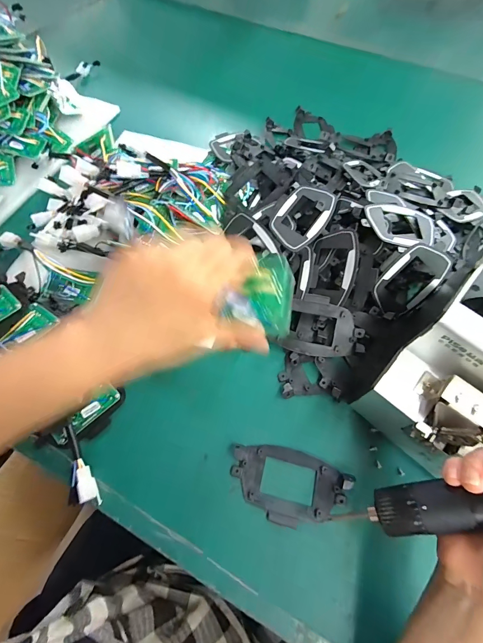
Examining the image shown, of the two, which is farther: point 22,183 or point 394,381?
point 22,183

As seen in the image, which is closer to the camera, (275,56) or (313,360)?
(313,360)

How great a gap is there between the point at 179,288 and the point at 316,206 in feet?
0.908

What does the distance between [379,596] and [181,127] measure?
96.7 centimetres

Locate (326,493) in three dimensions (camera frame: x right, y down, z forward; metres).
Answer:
(0.086, 0.175, 0.333)

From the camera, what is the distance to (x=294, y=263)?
0.408 meters

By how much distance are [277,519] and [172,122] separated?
0.883 m

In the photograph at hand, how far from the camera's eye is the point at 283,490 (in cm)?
33.5

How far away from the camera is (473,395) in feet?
0.908

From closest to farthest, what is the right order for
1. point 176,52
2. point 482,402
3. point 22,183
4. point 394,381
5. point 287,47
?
1. point 482,402
2. point 394,381
3. point 22,183
4. point 176,52
5. point 287,47

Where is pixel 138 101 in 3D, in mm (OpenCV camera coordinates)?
(-237, -508, 734)

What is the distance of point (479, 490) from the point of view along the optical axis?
222 millimetres

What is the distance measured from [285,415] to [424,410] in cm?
13.9

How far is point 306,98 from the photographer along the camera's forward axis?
871 mm

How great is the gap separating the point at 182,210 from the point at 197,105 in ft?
1.913

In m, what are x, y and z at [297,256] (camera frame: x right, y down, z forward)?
(0.070, -0.081, 0.406)

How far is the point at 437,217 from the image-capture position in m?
0.456

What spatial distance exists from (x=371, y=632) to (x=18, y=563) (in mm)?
621

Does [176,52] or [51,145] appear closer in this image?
[51,145]

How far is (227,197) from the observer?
448mm

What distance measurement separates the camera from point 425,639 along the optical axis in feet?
0.772

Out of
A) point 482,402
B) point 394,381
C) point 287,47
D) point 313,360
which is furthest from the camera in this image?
point 287,47

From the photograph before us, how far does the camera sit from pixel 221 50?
770mm
